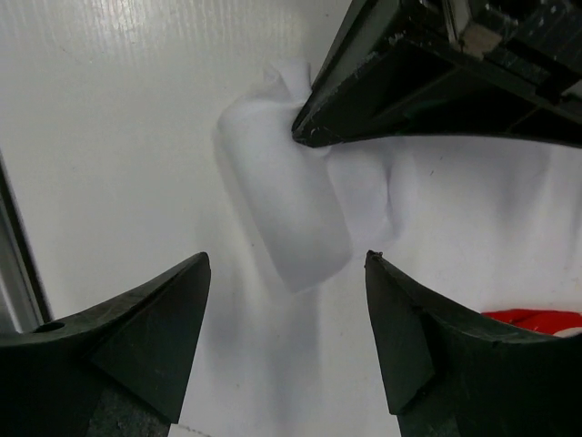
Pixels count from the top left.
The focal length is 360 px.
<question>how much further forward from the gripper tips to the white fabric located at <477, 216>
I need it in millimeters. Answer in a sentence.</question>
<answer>The fingertips would draw even with the white fabric located at <477, 216> after a forward move of 62 millimeters.</answer>
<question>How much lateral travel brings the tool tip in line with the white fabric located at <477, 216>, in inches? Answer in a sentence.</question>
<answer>Laterally, the white fabric located at <477, 216> lies away from the gripper tips by 4.6 inches to the right.</answer>
